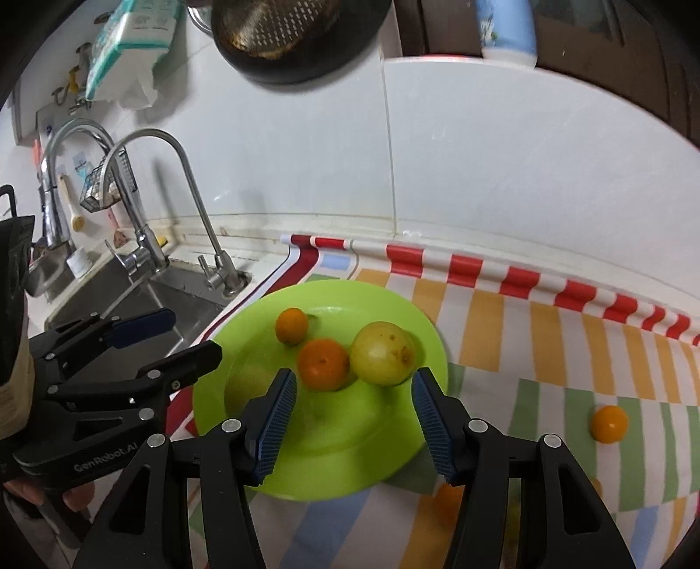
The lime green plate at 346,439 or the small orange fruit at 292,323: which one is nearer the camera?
the lime green plate
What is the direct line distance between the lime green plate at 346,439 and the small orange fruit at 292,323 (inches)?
4.5 in
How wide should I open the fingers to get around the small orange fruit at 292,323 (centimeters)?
3.0 cm
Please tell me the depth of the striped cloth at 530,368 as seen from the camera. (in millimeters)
201 mm
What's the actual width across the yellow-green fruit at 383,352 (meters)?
0.047 m
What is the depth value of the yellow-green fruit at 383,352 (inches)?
7.3 in
